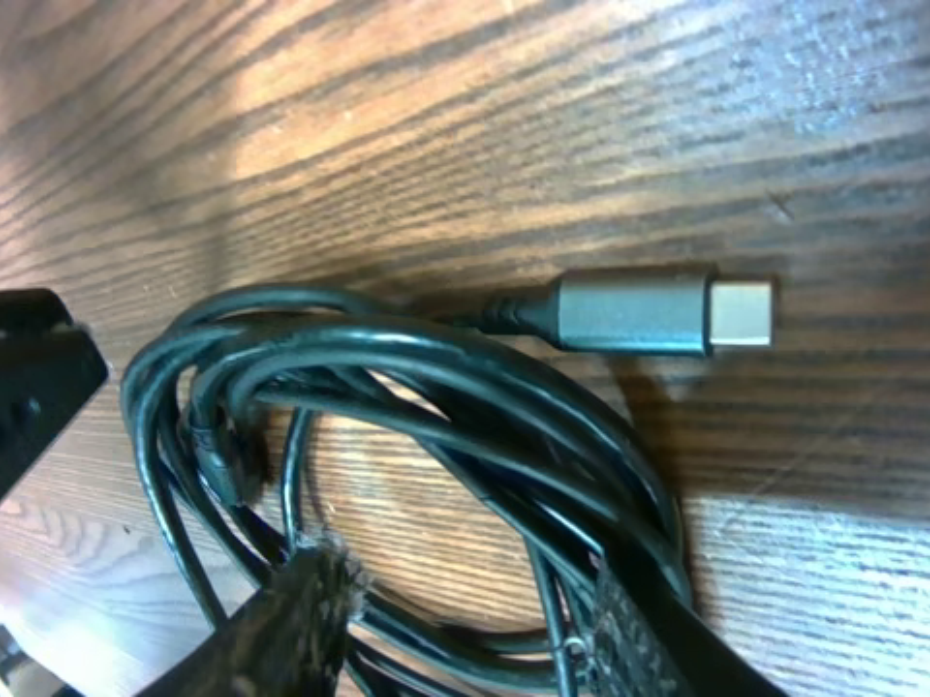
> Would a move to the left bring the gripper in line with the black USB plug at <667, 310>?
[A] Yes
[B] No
B
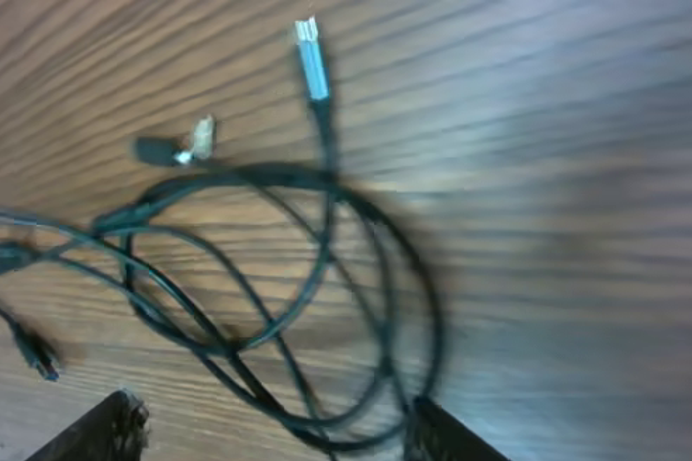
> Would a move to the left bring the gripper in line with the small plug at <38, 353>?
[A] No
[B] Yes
B
